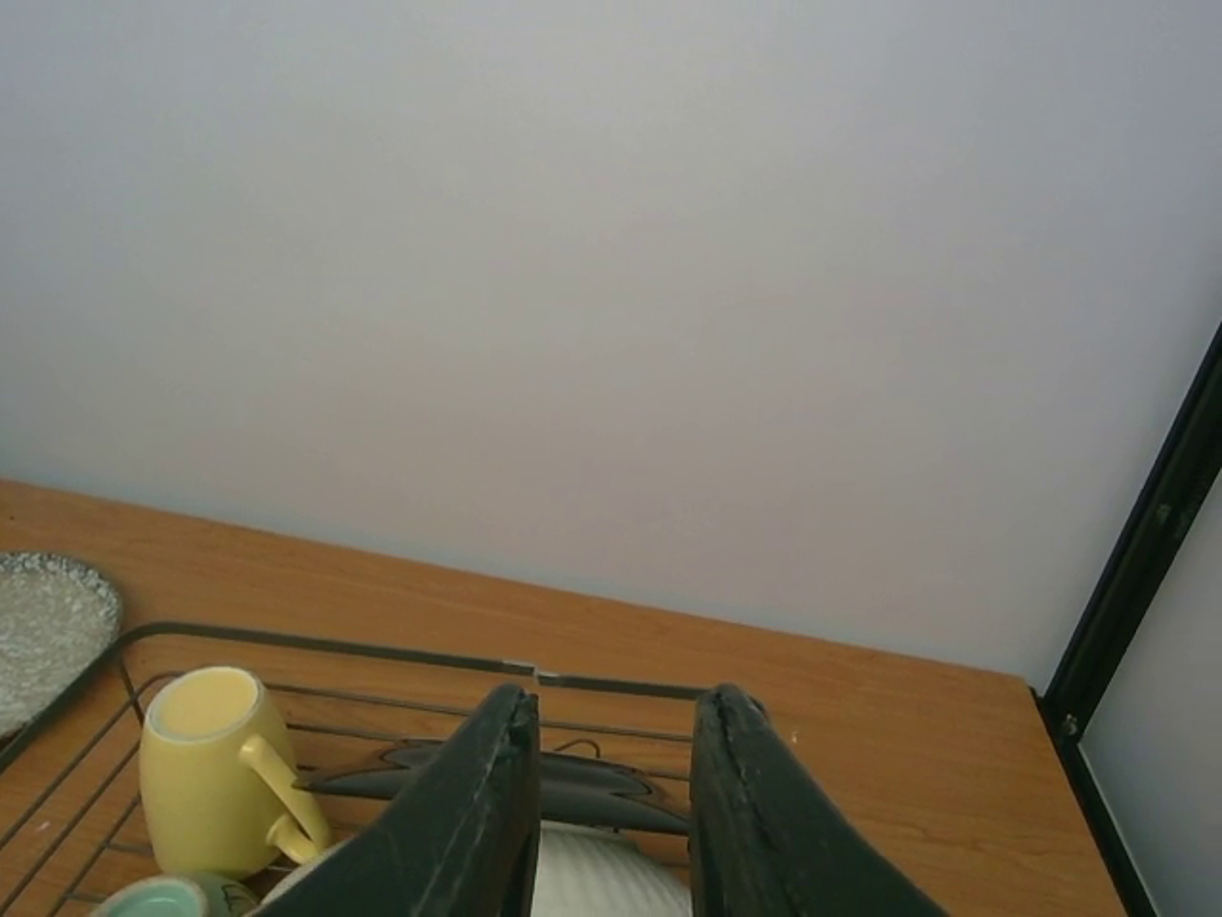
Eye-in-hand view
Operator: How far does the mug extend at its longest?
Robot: 119 mm, roughly.
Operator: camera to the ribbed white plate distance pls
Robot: The depth is 284 mm.
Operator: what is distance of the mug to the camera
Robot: About 383 mm from the camera.
